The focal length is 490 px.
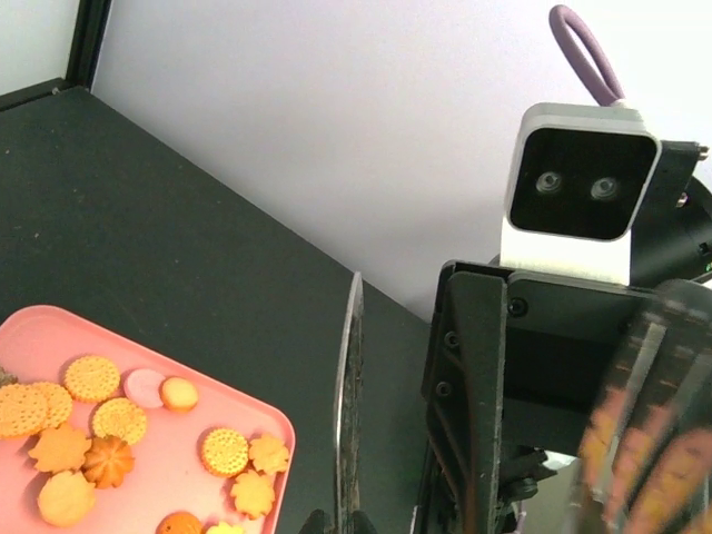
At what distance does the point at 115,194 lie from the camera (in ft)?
2.02

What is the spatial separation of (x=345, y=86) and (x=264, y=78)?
0.12 m

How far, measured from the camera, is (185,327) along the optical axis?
545 mm

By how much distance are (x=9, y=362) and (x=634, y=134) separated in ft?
1.62

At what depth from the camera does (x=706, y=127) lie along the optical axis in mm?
616

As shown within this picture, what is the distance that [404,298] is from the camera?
33.68 inches

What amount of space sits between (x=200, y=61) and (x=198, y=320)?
1.315 feet

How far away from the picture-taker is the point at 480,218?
0.74m

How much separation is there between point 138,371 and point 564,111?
17.63 inches

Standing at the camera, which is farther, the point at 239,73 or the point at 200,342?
the point at 239,73

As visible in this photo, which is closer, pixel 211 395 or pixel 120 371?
pixel 120 371

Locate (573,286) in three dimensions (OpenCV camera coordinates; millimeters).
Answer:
(80, 7, 180)

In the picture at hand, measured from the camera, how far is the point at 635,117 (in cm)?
16.2

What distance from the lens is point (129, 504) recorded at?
40.0 centimetres

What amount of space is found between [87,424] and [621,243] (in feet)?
1.45

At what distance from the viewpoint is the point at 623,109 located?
0.17 meters

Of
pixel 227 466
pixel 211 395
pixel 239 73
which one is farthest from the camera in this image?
pixel 239 73

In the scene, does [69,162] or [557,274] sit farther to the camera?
[69,162]

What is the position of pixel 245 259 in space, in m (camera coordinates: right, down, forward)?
(-0.155, -0.010, 0.669)

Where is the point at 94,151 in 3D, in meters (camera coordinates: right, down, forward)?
(-0.357, -0.157, 0.643)

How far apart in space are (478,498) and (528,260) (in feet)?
0.34

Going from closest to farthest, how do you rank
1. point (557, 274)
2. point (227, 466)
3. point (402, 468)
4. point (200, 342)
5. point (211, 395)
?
point (557, 274) < point (227, 466) < point (211, 395) < point (200, 342) < point (402, 468)

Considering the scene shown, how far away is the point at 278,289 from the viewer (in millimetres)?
665
